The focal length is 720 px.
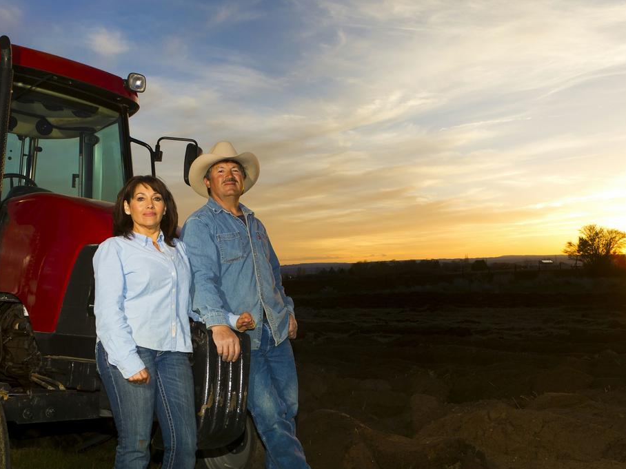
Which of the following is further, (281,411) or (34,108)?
(34,108)

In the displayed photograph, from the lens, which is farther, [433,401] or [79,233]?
[433,401]

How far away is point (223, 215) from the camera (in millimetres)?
3924

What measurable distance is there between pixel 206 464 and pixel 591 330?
1632 cm

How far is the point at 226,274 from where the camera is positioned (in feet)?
12.7

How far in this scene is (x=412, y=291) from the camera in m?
37.8

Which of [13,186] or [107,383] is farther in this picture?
[13,186]

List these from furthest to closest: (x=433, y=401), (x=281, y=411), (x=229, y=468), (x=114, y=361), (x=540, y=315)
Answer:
(x=540, y=315)
(x=433, y=401)
(x=229, y=468)
(x=281, y=411)
(x=114, y=361)

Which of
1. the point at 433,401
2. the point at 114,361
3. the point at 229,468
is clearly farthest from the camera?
the point at 433,401

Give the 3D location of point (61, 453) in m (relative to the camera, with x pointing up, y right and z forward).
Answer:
(-1.84, -2.11, 6.00)

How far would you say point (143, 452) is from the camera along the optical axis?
10.4 ft

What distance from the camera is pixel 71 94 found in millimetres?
4878

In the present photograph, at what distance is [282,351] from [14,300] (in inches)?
62.1

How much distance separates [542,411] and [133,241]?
4408 millimetres

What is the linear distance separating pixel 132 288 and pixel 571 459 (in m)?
4.03

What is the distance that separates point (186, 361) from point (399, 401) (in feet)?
17.1

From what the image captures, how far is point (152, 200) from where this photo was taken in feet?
11.0

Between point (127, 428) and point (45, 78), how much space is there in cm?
249

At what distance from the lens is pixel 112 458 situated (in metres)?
5.86

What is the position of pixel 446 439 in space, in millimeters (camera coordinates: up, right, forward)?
(-1517, 988, 5333)

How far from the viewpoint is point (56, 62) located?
4705 millimetres

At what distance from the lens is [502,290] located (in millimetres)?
36460

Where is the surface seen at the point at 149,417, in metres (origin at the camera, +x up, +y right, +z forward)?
(-0.81, -0.72, 3.18)
